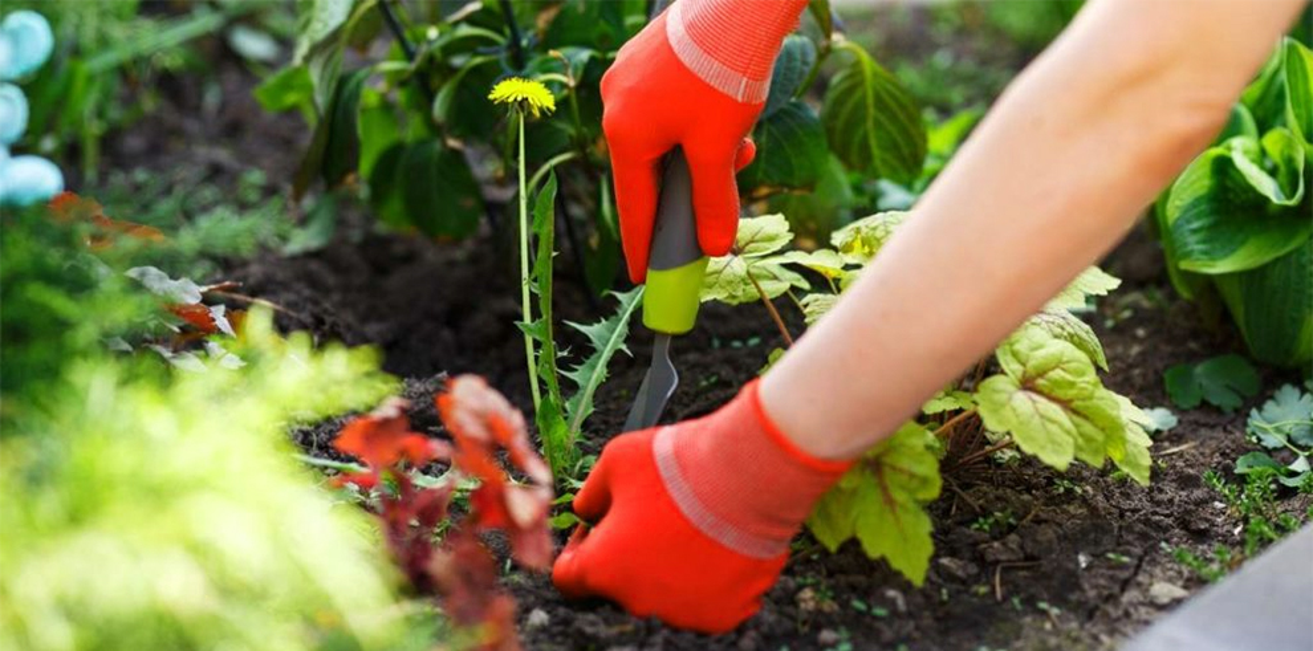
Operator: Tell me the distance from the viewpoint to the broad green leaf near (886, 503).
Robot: about 1.32 meters
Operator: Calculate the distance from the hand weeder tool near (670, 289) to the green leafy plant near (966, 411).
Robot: about 0.20 meters
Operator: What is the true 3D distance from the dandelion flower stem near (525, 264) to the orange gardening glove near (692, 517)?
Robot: about 0.25 meters
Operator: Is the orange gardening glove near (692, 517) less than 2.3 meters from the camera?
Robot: yep
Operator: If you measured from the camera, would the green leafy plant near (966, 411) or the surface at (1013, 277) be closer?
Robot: the surface at (1013, 277)
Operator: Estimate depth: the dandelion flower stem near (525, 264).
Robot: about 1.47 meters
